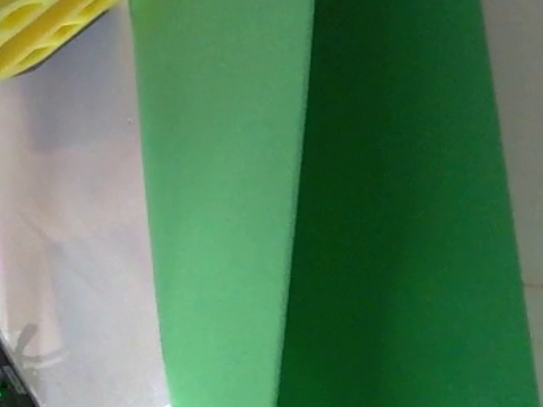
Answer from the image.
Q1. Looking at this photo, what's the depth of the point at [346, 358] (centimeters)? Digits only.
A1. 12.0

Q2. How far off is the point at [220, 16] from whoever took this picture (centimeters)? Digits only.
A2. 11.6

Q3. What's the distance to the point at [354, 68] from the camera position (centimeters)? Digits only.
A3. 10.3

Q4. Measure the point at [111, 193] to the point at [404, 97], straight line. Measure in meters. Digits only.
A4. 0.131

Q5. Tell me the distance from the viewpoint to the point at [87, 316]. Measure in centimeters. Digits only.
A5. 26.2

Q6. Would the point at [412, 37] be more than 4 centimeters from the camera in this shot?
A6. Yes

